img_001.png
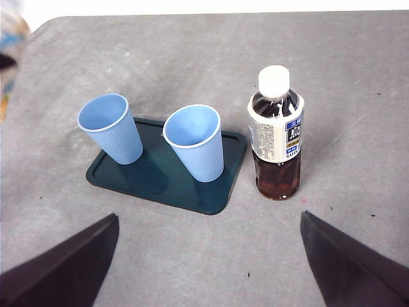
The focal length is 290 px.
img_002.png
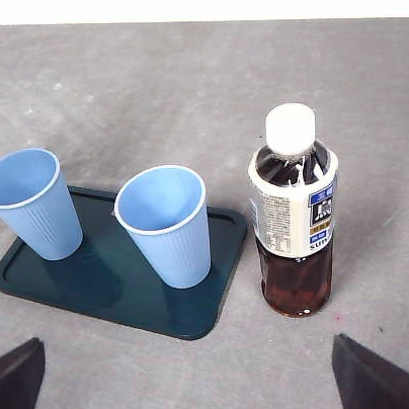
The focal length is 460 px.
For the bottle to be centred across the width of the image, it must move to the left.
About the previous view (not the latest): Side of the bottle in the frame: right.
